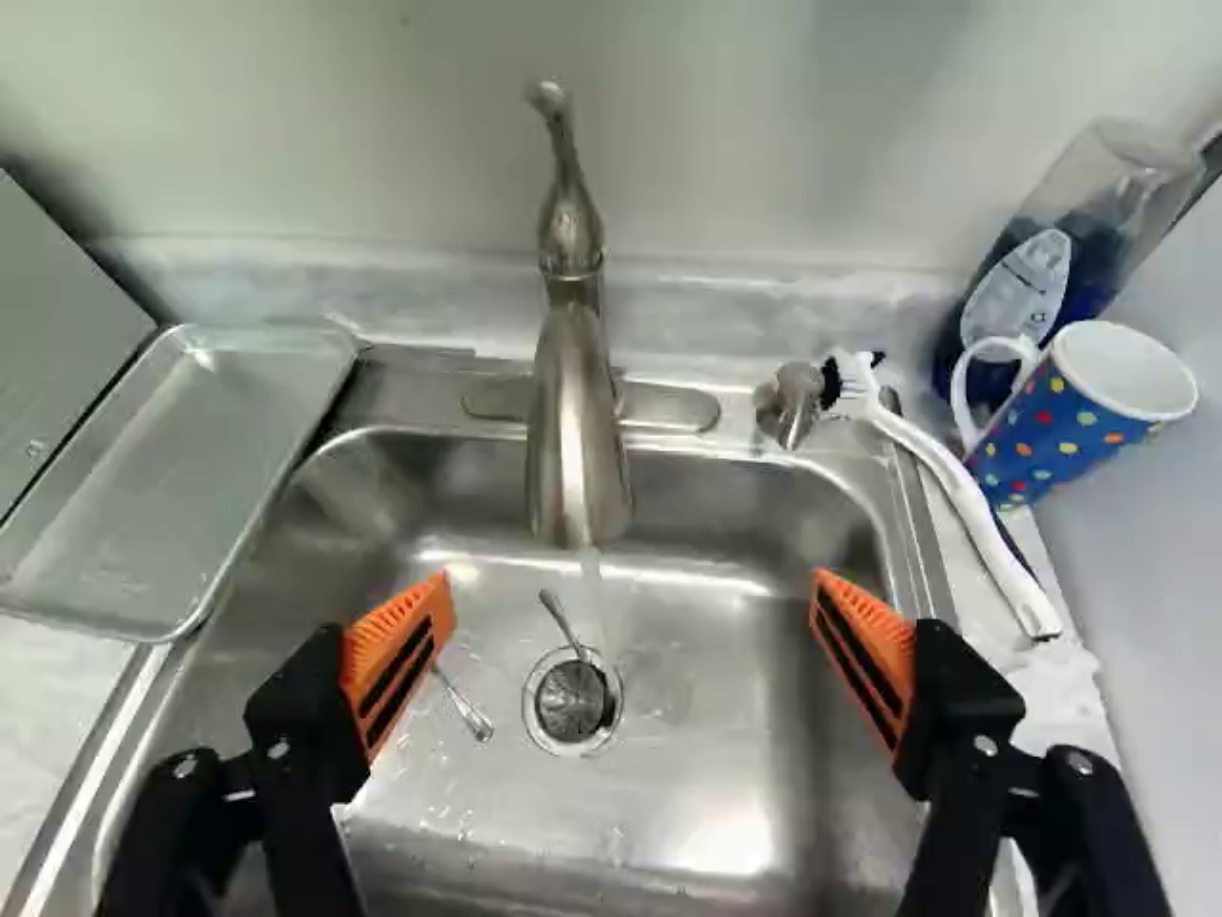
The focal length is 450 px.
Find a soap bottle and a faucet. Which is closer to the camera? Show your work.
Soap bottle: pixel (1110, 199), depth ~ 28.7 cm
Faucet: pixel (579, 491), depth ~ 20.1 cm
Compare the depths: 20.1 < 28.7
Closer to the camera: faucet
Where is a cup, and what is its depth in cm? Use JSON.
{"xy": [1104, 386], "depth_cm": 28.2}
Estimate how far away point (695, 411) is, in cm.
44.8
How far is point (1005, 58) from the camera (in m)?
0.28
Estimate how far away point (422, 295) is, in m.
0.46
